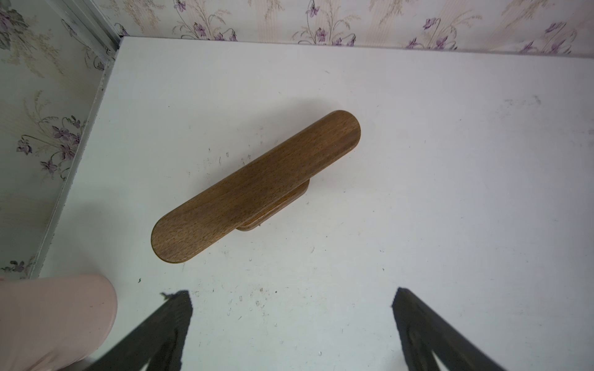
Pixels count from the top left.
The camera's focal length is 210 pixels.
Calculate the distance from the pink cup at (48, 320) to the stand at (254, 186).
22.6 cm
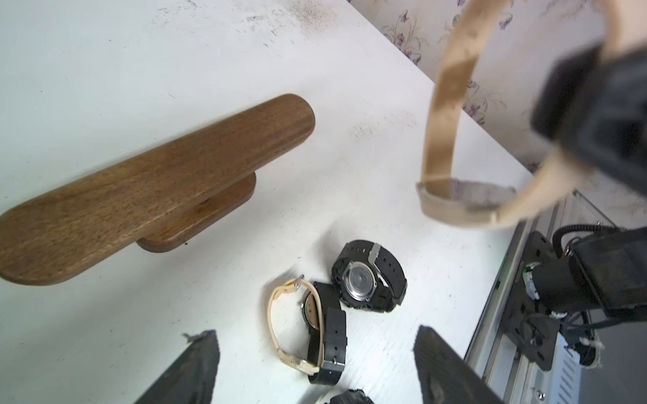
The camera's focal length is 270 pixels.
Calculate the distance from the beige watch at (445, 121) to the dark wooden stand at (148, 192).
19.0 cm
